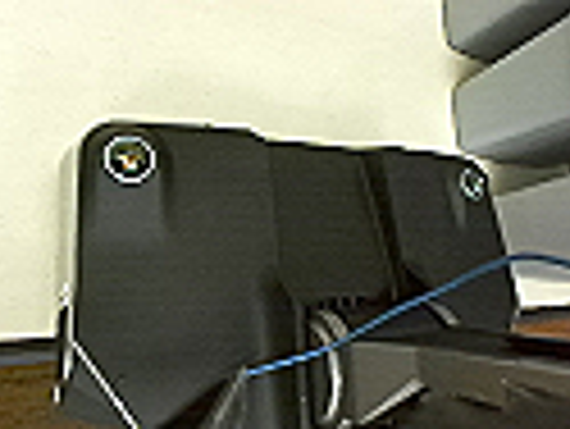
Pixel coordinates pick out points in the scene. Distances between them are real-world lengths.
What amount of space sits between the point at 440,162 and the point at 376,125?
0.362 meters

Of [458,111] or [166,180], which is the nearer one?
[166,180]

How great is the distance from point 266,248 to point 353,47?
722 millimetres

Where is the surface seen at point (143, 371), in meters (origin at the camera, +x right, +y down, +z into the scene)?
(-0.143, 0.160, 0.428)

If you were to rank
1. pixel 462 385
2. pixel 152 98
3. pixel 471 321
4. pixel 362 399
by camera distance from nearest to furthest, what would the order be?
pixel 462 385 < pixel 362 399 < pixel 471 321 < pixel 152 98

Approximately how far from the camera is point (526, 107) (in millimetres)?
973

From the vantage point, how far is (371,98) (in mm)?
1030

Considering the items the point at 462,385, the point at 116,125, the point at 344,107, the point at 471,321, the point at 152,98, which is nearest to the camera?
the point at 462,385

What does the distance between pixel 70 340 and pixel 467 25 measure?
48.56 inches

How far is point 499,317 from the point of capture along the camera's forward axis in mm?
653

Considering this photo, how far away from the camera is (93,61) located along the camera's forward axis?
77.1 cm

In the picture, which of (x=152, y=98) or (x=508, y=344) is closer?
(x=508, y=344)

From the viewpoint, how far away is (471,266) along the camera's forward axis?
25.41 inches

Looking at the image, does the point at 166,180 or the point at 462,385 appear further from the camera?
the point at 166,180

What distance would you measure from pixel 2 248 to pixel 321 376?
0.541m

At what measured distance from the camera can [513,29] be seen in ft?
3.663

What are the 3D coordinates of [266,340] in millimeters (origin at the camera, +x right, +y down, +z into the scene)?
(-20, 141, 468)

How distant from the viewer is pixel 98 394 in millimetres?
414

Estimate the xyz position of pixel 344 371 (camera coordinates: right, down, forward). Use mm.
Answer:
(58, 154, 403)

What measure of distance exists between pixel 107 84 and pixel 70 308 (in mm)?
492

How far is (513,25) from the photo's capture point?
43.40 inches

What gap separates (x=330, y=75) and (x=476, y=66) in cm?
53.4

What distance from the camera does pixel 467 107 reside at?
1127 mm
